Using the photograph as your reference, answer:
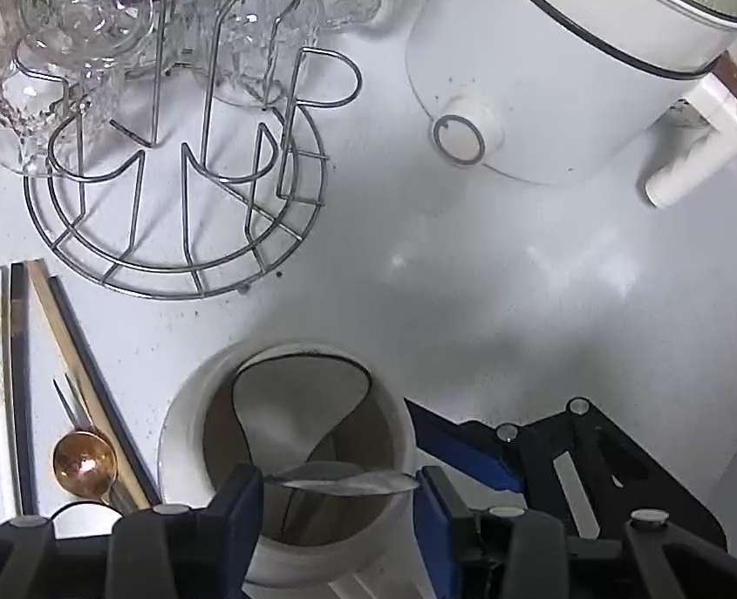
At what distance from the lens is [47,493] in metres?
0.264

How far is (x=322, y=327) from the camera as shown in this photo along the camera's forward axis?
336 millimetres

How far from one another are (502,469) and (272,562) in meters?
0.081

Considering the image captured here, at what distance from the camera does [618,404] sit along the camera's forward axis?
370mm

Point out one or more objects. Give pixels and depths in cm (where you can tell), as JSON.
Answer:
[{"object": "metal spoon", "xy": [342, 480]}, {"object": "white spoon", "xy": [298, 398], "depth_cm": 20.0}]

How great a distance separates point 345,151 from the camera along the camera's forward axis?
1.257 ft

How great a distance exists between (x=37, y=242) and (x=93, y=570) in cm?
26.4

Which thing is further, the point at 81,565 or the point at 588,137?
the point at 588,137

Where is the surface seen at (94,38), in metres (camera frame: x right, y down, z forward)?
(-0.109, -0.106, 0.233)

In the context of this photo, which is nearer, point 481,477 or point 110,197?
point 481,477

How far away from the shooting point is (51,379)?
285 mm

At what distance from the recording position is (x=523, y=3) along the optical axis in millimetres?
298

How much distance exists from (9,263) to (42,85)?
0.100m

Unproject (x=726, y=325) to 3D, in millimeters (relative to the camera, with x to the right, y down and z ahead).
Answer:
(259, 16, 425)

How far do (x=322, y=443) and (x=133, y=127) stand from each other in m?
0.234

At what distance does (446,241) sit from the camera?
14.90 inches

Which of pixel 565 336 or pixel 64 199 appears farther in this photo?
pixel 565 336

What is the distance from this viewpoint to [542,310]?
37.9cm
